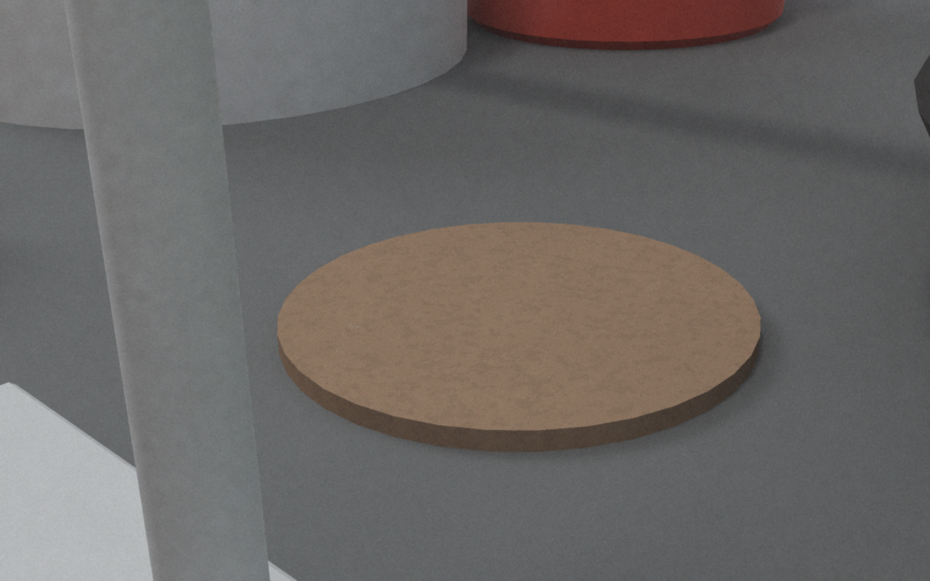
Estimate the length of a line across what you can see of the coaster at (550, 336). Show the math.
Real span ≈ 8.8 cm
Opposite edges: (277, 336), (759, 336)
Apparent span = 759 - 277 = 482 px
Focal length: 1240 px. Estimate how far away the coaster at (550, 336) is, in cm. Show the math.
Distance from the camera = focal length * real span / apparent span = 1240 * 8.8 / 482 = 22.6 cm
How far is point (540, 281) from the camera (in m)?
0.25
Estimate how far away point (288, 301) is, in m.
0.24
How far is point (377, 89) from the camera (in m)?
0.39
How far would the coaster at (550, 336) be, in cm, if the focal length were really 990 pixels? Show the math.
Distance from the camera = focal length * real span / apparent span = 990 * 8.8 / 482 = 18.1 cm
